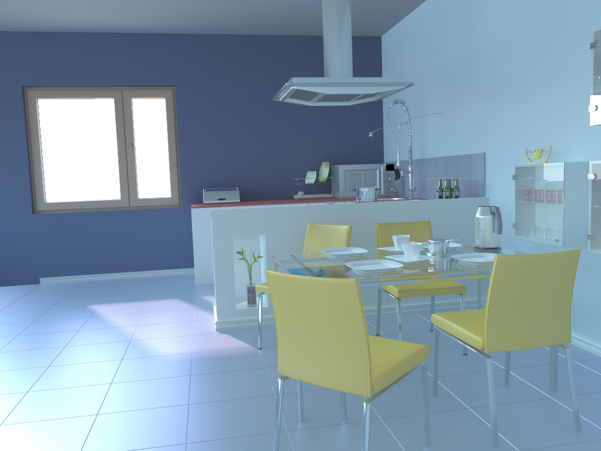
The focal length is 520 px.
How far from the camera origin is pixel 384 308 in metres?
3.65

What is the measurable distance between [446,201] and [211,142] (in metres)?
2.77

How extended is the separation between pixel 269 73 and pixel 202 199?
1.52 metres

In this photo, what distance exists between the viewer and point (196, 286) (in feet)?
16.1

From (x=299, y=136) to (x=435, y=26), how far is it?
1.84m

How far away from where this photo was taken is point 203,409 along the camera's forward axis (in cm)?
227

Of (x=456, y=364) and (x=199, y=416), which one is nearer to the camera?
(x=199, y=416)

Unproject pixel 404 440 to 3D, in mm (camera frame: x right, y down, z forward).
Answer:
(388, 804, 1950)

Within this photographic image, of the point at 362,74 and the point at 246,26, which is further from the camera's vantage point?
the point at 362,74

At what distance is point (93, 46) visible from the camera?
5207 millimetres

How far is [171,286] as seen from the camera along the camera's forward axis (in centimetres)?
493

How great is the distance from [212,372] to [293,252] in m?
1.08

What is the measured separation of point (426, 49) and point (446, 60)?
16.7 inches

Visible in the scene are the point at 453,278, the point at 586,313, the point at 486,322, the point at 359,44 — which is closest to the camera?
the point at 486,322

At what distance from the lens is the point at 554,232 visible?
9.25 feet

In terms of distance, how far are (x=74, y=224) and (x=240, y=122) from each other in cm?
200

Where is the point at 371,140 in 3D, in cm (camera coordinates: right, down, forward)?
(80, -95, 581)

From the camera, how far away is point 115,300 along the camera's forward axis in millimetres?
4446

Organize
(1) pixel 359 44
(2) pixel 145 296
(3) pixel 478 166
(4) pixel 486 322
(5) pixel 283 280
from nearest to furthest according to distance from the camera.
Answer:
(5) pixel 283 280
(4) pixel 486 322
(3) pixel 478 166
(2) pixel 145 296
(1) pixel 359 44

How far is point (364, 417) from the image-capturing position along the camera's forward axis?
1.56m

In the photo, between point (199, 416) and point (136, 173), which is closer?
point (199, 416)

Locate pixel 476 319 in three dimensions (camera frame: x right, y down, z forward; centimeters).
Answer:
(73, 39, 216)

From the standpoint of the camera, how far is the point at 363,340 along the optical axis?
154 centimetres
